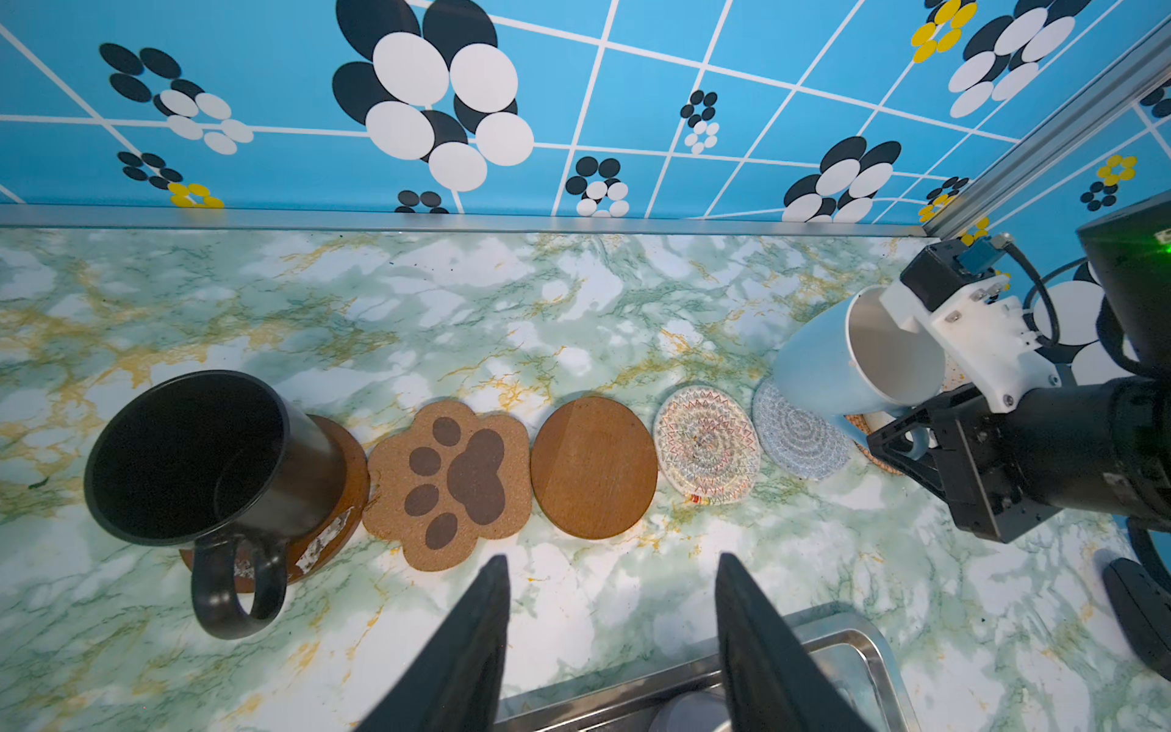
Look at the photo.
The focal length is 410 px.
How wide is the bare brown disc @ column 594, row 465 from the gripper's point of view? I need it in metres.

0.111 metres

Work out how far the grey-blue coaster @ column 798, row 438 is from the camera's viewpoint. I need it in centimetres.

40.7 centimetres

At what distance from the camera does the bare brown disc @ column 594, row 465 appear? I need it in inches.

13.7 inches

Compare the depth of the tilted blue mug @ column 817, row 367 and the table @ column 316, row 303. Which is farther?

The table

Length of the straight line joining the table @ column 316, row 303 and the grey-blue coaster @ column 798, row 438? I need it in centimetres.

46.5 centimetres

